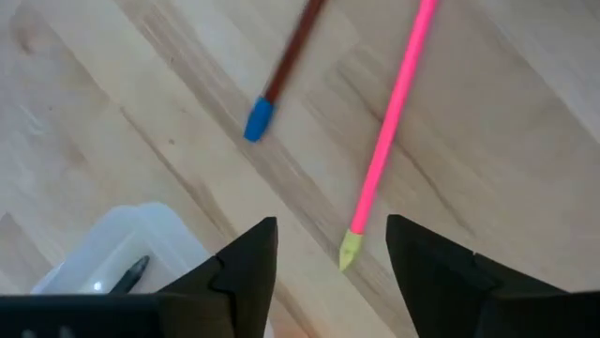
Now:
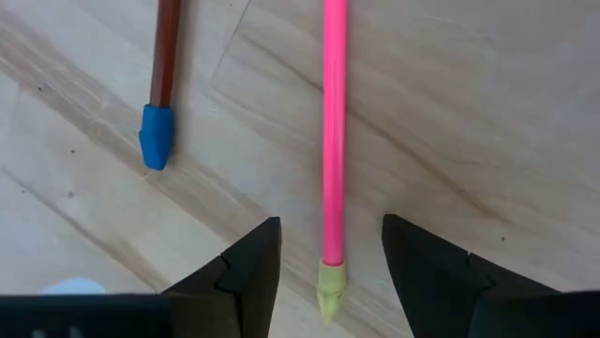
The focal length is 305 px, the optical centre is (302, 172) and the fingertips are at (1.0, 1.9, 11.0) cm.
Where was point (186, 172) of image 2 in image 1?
[268, 148]
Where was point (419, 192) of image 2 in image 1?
[424, 201]
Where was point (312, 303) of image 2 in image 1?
[330, 256]
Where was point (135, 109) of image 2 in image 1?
[246, 95]
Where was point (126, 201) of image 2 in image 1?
[215, 156]
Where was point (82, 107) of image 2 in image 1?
[202, 81]
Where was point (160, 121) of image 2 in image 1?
[266, 110]
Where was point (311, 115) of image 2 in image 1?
[367, 133]
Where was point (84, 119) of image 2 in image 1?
[200, 89]
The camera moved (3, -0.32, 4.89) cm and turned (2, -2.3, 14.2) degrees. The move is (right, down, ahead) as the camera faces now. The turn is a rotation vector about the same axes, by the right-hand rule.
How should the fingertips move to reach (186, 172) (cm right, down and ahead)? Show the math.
In image 1: (268, 148)
Lens distortion: small
Corrected for the turn = (268, 148) rotated by (-2, 2.3, -14.2) degrees = (277, 166)
Disparity in x = 277 - 186 = 91 px
Pixels from centre = 277 - 302 = -25 px
Depth = (focal length × move right - pixels from centre × move ahead) / disparity = (305 × 3 - (-25) × 4.89) / 91 = (915 - (-122.25)) / 91 = 1037.25 / 91 = 11.4 cm
Right of the camera = (x - centre x) × depth / focal length = (186 - 302) × 11.4 / 305 = -4.3 cm
Down from the camera = (y - centre y) × depth / focal length = (172 - 172) × 11.4 / 305 = 0.0 cm
Offset = (right, down, depth) - fingertips = (-4.3, 0.0, 11.4) - (1.0, 1.9, 11.0) = (-5.3, -1.9, 0.4) cm
Between the fingers? no
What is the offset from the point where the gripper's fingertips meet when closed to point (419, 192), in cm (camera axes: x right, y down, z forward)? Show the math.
In image 1: (424, 201)
Lens distortion: small
Corrected for the turn = (424, 201) rotated by (-2, 2.3, -14.2) degrees = (443, 179)
Disparity in x = 443 - 419 = 24 px
Pixels from centre = 443 - 302 = 141 px
Depth = (focal length × move right - pixels from centre × move ahead) / disparity = (305 × 3 - 141 × 4.89) / 24 = (915 - 689.49) / 24 = 225.51 / 24 = 9.4 cm
Right of the camera = (x - centre x) × depth / focal length = (419 - 302) × 9.4 / 305 = 3.6 cm
Down from the camera = (y - centre y) × depth / focal length = (192 - 172) × 9.4 / 305 = 0.6 cm
Offset = (right, down, depth) - fingertips = (3.6, 0.6, 9.4) - (1.0, 1.9, 11.0) = (2.6, -1.3, -1.6) cm
Between the fingers? maybe
